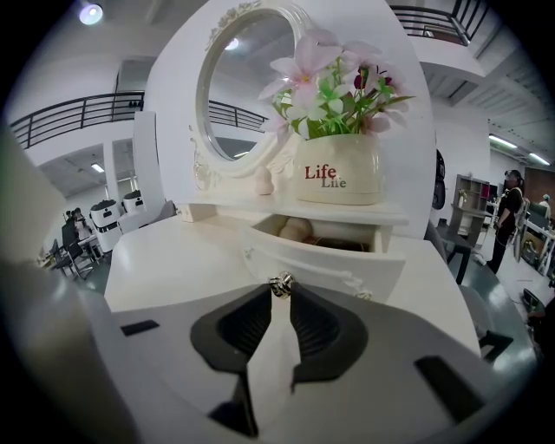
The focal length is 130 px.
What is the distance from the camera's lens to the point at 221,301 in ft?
0.241

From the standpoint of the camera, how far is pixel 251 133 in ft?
1.106

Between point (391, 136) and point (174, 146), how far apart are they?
44.41 inches

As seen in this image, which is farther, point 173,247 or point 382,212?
point 173,247

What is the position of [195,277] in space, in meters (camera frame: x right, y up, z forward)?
(-0.135, -0.087, 0.177)

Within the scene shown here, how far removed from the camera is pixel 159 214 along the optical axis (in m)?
1.165

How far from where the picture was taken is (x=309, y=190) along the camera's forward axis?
15.0 cm

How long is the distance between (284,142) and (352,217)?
0.746 feet

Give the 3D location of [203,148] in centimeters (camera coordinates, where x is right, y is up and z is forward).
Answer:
(-29.9, 28.0, 42.3)

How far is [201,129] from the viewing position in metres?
0.409

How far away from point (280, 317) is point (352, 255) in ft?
0.331

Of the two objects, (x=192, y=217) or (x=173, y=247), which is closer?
(x=173, y=247)

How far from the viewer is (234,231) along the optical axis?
331 millimetres

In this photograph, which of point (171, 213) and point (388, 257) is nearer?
point (388, 257)

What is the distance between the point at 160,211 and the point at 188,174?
0.870 meters

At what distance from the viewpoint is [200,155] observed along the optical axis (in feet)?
1.489

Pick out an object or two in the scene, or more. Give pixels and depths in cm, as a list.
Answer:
- flower pot (337,169): 12.4 cm
- drawer (347,261): 9.3 cm

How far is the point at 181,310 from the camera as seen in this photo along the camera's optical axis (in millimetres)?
58
